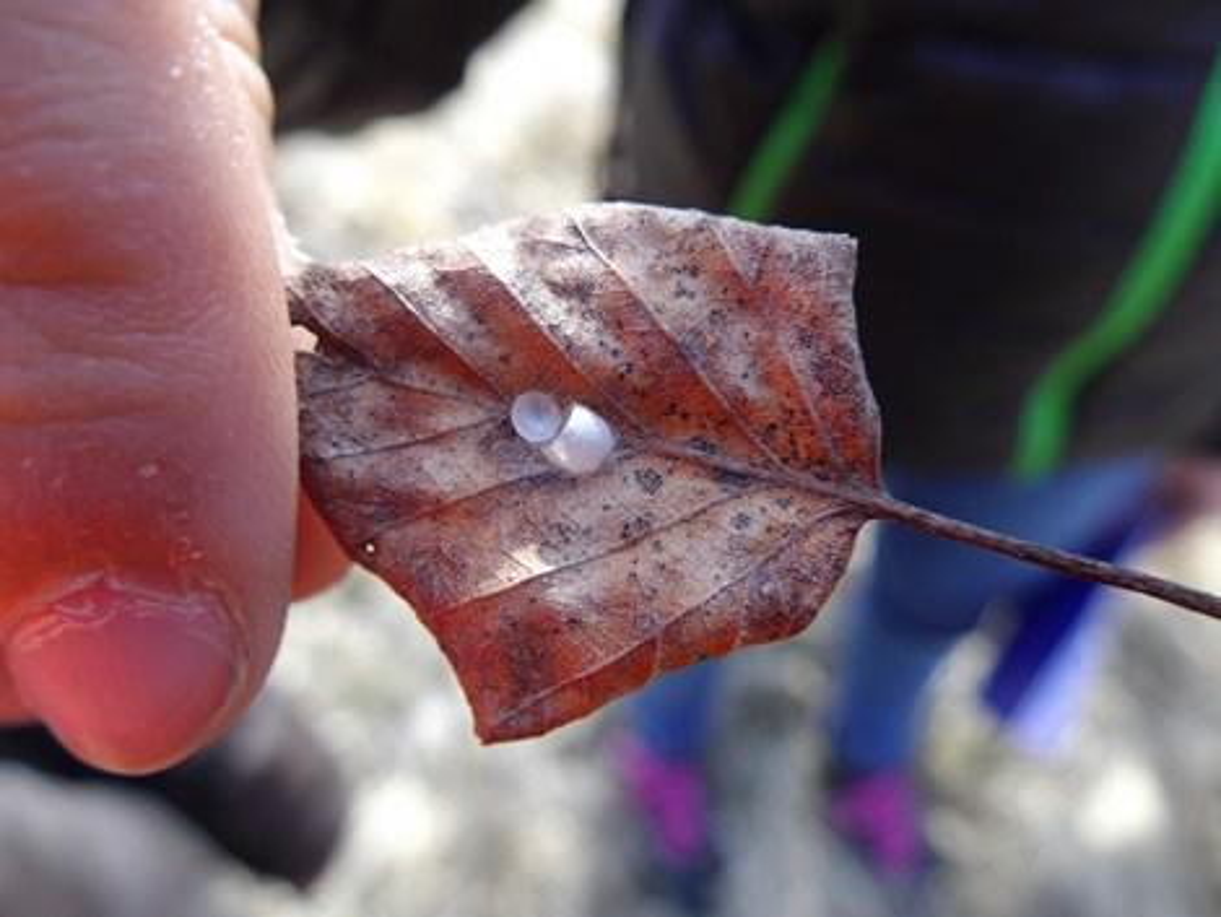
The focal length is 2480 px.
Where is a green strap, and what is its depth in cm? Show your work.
Pixel: (788, 133)
Edges: (744, 219), (843, 37)
Size in the image = √((843 - 744)² + (219 - 37)²) = 207 px
Real size ≈ 19.3 cm
Depth = focal length × real size / size in the image = 2480 × 19.3 / 207 = 231.2 cm
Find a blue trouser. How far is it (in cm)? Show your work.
Pixel: (918, 606)
Edges: (668, 757), (1146, 461)
Size in the image = √((1146 - 668)² + (757 - 461)²) = 562 px
Real size ≈ 64.2 cm
Depth = focal length × real size / size in the image = 2480 × 64.2 / 562 = 283.3 cm
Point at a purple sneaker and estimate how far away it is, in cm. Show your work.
Pixel: (671, 824)
Edges: (632, 736), (702, 915)
Size in the image = √((702 - 632)² + (915 - 736)²) = 192 px
Real size ≈ 24.1 cm
Depth = focal length × real size / size in the image = 2480 × 24.1 / 192 = 311.3 cm
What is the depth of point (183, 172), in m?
1.514
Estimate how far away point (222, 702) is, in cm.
154.9
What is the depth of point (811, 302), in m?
1.516
